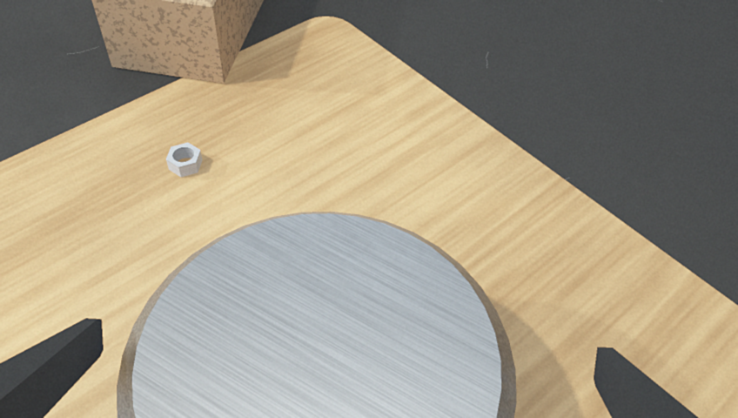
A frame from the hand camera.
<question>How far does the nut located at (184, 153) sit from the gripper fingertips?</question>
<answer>108 millimeters</answer>
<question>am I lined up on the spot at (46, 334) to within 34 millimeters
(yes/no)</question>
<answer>No</answer>
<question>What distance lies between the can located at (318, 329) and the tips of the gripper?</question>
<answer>7 millimeters</answer>
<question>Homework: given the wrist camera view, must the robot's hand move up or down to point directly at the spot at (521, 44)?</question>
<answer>Up</answer>
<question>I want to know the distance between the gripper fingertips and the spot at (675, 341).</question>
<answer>101 millimeters</answer>
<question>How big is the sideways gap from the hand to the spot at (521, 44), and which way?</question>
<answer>58 millimeters to the right</answer>
